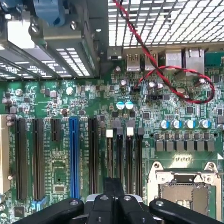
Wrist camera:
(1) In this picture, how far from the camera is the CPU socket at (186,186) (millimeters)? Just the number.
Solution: 200
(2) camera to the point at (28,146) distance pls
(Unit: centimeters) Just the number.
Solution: 20
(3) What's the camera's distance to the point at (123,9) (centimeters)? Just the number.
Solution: 8
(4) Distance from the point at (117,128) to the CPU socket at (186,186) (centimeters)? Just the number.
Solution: 10
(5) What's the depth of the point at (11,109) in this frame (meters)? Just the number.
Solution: 0.20
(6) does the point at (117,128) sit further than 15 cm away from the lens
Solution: Yes.
